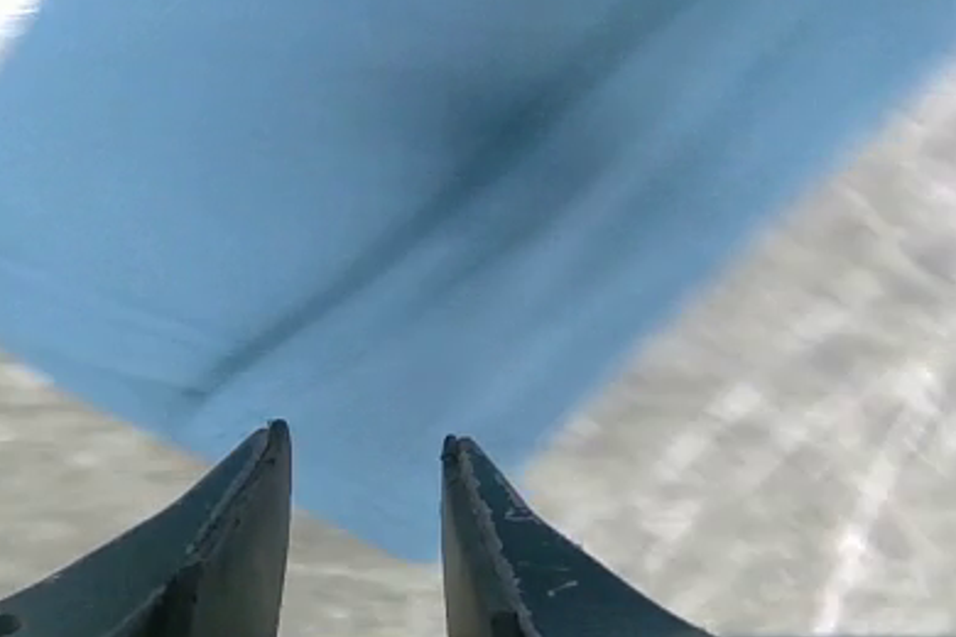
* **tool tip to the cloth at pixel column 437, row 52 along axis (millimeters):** 98
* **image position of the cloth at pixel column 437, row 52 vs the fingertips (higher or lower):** higher
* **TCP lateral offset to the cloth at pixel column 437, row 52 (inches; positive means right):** +0.5
